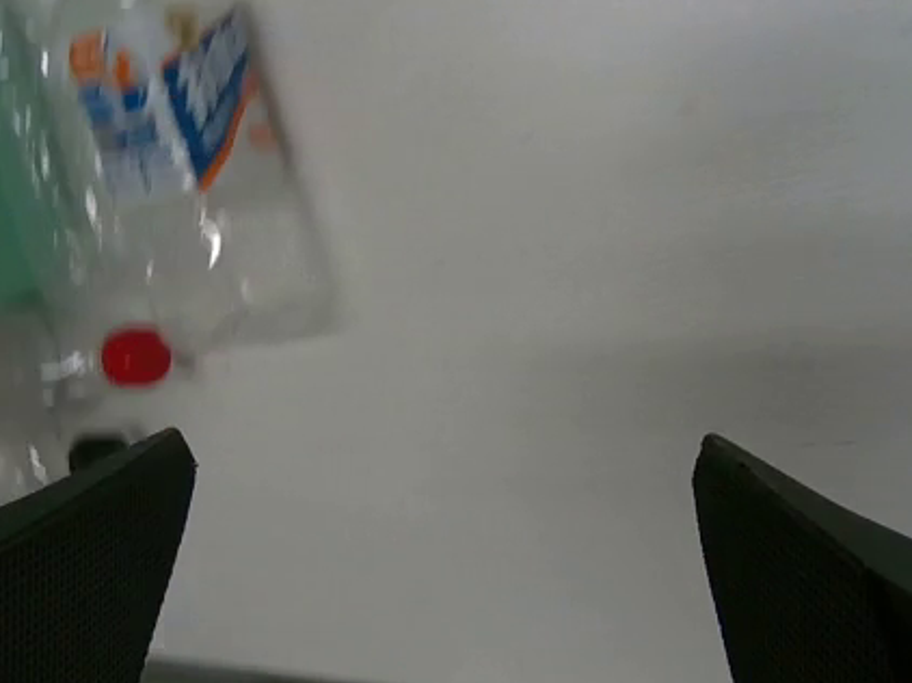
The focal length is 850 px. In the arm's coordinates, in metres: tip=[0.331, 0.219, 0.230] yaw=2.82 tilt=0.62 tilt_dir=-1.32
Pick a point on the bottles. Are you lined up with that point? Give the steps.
Bottles: pixel (228, 230)
Going straight down, the gripper lands at: (658, 206)
Error right in the picture ~ -0.199 m
Error up in the picture ~ -0.026 m
Picture right, in the arm's axes = (cos(yaw), sin(yaw)) = (cos(2.82), sin(2.82)) = (-0.949, 0.316)
Picture up, in the arm's axes = (-sin(yaw), cos(yaw)) = (-0.316, -0.949)
Move = error right * picture right + error up * picture up = -0.199 * (-0.949, 0.316) + (-0.026) * (-0.316, -0.949) = (0.197, -0.038) m
Target = tip + move = (0.331, 0.219) + (0.197, -0.038) = (0.528, 0.181) m
Distance to move = sqrt(0.197**2 + (-0.038)**2) = 0.201 m
Lined up (within 0.02 m)? 0.201 >= 0.02, so no
